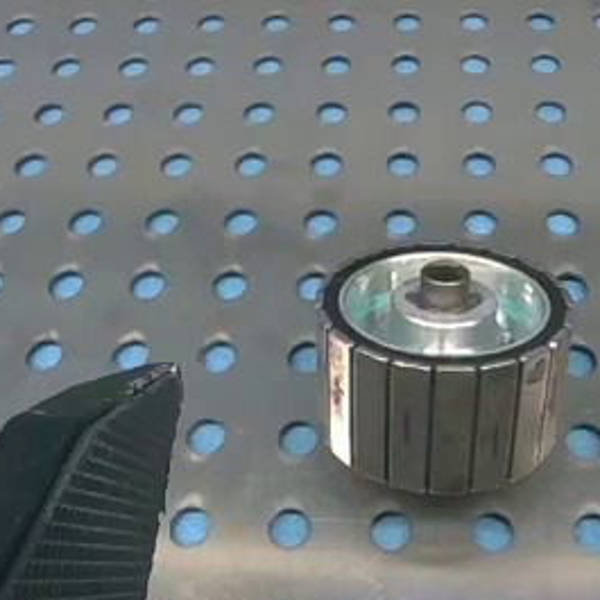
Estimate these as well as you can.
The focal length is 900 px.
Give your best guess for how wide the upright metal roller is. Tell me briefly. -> The estimated width of the upright metal roller is 3.6 cm.
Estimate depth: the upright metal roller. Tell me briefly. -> The camera is separated from the upright metal roller by 12.8 cm.
